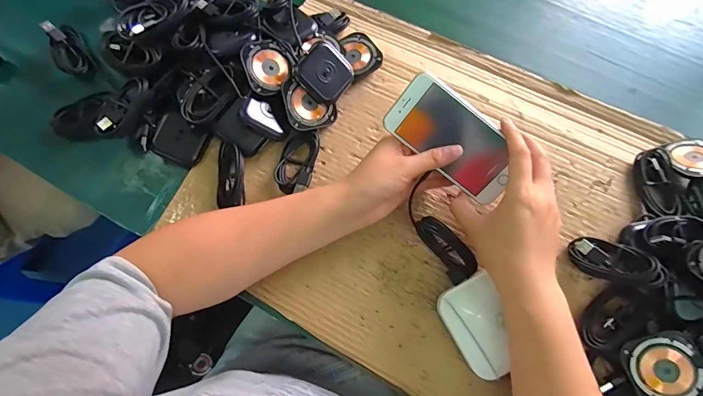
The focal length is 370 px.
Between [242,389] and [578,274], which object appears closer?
[242,389]

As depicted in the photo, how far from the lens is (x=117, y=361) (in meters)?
0.274

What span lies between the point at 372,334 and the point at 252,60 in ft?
1.043

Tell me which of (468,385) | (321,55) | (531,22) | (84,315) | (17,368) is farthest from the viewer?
(531,22)

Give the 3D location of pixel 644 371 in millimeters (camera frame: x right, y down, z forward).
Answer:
(267, 158, 340)

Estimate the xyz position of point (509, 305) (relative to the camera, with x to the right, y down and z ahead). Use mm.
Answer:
(142, 97, 337)

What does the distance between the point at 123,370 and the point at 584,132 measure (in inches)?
20.22

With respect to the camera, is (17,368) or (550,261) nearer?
(17,368)

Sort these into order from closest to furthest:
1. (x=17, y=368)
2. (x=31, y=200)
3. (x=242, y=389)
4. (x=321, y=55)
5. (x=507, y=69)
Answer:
(x=17, y=368) → (x=242, y=389) → (x=321, y=55) → (x=507, y=69) → (x=31, y=200)

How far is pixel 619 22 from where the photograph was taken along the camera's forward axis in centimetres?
49.7

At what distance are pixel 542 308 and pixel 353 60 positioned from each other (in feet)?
1.104

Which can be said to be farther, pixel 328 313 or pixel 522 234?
pixel 328 313

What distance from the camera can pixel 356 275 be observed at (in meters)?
0.400

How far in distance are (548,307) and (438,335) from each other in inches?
4.43

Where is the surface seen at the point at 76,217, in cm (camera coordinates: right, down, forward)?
(-47.7, 3.4, 65.0)

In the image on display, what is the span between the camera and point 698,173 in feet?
1.293

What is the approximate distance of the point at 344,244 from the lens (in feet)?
1.340

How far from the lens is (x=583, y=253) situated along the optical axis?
38.6cm

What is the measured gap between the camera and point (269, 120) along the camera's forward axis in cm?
41.1

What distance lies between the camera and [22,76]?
0.484 m

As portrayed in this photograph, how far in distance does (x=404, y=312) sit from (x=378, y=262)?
5.8 centimetres

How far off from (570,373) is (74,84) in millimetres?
627

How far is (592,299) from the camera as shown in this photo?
38.3cm
